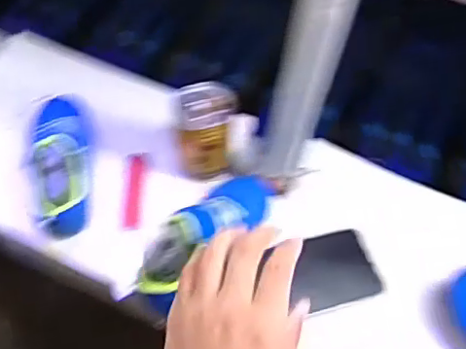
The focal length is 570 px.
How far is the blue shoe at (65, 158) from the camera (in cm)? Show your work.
Edge pixels: (64, 96), (53, 237)
Physical size parallel to the image plane: about 14.8 cm
Size in pixels = sqrt((64 - 53)^2 + (237 - 96)^2) = 141 px
Distance = focal length * physical size / size in pixels = 570 * 14.8 / 141 = 59.8 cm
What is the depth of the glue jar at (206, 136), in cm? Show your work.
Edge pixels: (207, 81), (206, 179)
Physical size parallel to the image plane: about 10.6 cm
Size in pixels = sqrt((207 - 206)^2 + (179 - 81)^2) = 98 px
Distance = focal length * physical size / size in pixels = 570 * 10.6 / 98 = 61.7 cm
